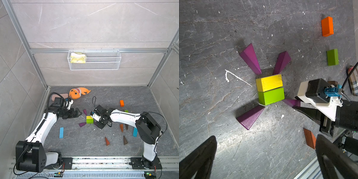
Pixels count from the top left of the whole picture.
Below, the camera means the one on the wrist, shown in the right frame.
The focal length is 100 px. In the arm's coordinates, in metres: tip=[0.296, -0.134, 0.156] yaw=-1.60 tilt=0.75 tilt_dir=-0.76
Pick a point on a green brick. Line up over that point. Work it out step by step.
Green brick: pixel (271, 96)
Where the gripper would land: (231, 114)
Offset right in the image: about 0.081 m
Offset up in the image: about 0.036 m
Image right, in the arm's axes = (cos(yaw), sin(yaw)) = (cos(-1.60), sin(-1.60)) = (-0.029, -1.000)
Image up, in the arm's axes = (-sin(yaw), cos(yaw)) = (1.000, -0.029)
Move = offset right * image right + offset up * image up = 0.081 * (-0.029, -1.000) + 0.036 * (1.000, -0.029) = (0.034, -0.082) m
Goal = tip + move = (0.296, -0.134) + (0.034, -0.082) = (0.330, -0.216) m
Distance to move = sqrt(0.034^2 + (-0.082)^2) = 0.089 m
Lined up to begin with (within 0.02 m)? 0.089 >= 0.02, so no
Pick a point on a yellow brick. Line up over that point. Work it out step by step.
Yellow brick: pixel (269, 82)
Where the gripper would land: (231, 114)
Offset right in the image: about 0.076 m
Offset up in the image: about 0.065 m
Image right, in the arm's axes = (cos(yaw), sin(yaw)) = (cos(-1.60), sin(-1.60)) = (-0.029, -1.000)
Image up, in the arm's axes = (-sin(yaw), cos(yaw)) = (1.000, -0.029)
Move = offset right * image right + offset up * image up = 0.076 * (-0.029, -1.000) + 0.065 * (1.000, -0.029) = (0.063, -0.078) m
Goal = tip + move = (0.296, -0.134) + (0.063, -0.078) = (0.359, -0.212) m
Distance to move = sqrt(0.063^2 + (-0.078)^2) = 0.100 m
Lined up to begin with (within 0.02 m)? 0.100 >= 0.02, so no
